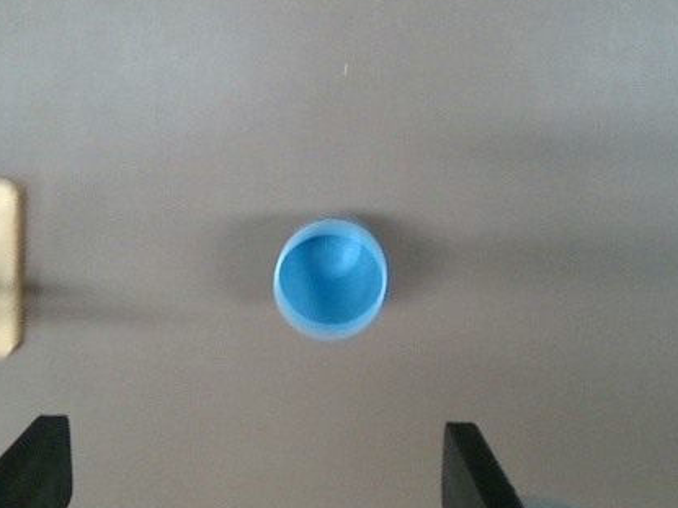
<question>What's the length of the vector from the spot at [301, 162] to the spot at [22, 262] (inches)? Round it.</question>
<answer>10</answer>
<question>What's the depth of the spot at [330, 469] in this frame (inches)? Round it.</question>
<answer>24</answer>
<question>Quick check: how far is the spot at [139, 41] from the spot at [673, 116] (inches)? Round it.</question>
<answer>17</answer>
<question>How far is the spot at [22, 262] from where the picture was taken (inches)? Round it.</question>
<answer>22</answer>
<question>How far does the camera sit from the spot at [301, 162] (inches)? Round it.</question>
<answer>21</answer>
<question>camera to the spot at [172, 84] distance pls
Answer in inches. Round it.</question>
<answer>20</answer>
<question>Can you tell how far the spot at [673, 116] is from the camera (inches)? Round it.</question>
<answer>20</answer>
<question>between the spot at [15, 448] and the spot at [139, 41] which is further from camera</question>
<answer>spot at [139, 41]</answer>
